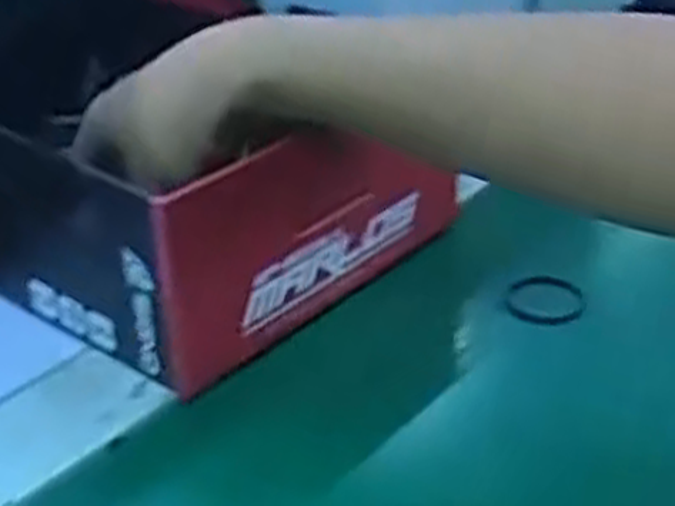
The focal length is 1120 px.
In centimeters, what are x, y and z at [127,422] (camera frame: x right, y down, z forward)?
(-8.1, 6.6, 44.1)

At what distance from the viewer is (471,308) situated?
50.6 cm

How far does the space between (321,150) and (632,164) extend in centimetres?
19.2

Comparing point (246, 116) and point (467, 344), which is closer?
point (246, 116)

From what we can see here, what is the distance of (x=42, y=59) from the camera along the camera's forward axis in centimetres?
63.0

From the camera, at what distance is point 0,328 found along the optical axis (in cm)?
50.1

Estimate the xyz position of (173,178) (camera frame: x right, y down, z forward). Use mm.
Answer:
(-64, -29, 458)

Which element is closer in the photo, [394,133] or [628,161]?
[628,161]

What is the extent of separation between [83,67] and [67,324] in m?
0.195

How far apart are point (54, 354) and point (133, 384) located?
0.045m

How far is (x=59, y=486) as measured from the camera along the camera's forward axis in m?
0.418

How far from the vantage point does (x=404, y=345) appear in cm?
51.5

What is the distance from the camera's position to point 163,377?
459mm

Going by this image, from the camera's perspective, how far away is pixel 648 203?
389 millimetres

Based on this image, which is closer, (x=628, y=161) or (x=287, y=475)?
(x=628, y=161)

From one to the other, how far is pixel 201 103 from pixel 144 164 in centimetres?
4.0

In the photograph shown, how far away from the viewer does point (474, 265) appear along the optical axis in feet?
1.729

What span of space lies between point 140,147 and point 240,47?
0.059 m

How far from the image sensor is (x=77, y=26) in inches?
25.16

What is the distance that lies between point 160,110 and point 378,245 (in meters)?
0.125

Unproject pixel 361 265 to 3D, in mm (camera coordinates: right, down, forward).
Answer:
(11, 6, 517)

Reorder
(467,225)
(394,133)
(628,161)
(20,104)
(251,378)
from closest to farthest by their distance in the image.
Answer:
1. (628,161)
2. (394,133)
3. (251,378)
4. (467,225)
5. (20,104)

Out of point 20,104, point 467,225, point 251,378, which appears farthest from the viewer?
point 20,104
